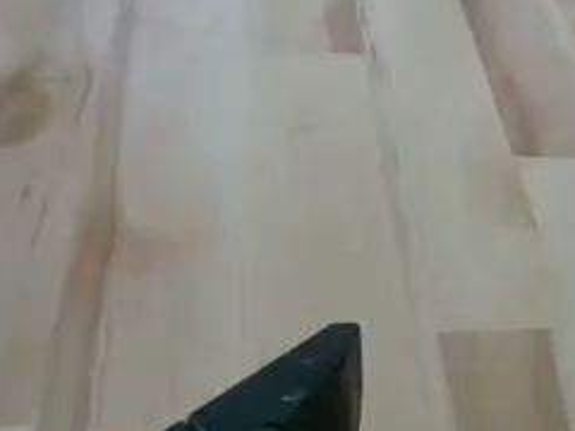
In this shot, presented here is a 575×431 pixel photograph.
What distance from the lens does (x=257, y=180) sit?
0.242m

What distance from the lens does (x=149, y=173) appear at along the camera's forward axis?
0.243 meters

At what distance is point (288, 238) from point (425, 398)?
0.063 meters

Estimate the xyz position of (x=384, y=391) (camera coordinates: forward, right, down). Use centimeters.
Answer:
(18.9, 2.4, 4.3)

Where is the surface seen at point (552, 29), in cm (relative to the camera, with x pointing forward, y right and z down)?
(30.9, 10.9, -7.7)

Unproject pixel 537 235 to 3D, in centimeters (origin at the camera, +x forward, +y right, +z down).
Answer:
(22.7, 7.6, 0.6)

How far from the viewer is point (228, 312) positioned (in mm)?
207

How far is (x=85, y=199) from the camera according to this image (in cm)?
23.5

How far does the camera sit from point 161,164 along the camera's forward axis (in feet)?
0.809

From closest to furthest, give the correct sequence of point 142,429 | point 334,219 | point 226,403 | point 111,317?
1. point 226,403
2. point 142,429
3. point 111,317
4. point 334,219

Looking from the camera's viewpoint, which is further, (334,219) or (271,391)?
(334,219)

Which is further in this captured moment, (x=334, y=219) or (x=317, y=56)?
(x=317, y=56)

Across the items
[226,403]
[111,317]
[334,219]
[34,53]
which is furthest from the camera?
[34,53]

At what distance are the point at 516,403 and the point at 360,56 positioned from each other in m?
0.151

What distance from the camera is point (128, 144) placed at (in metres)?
0.253

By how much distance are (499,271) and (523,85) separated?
0.096 metres

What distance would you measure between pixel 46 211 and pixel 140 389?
66 mm

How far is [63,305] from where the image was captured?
0.209 metres

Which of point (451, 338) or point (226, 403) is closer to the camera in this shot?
point (226, 403)

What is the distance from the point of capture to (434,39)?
299 millimetres

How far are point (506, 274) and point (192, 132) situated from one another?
4.26 inches

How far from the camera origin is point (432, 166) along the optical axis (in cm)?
24.8

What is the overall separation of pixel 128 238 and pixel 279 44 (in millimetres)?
105
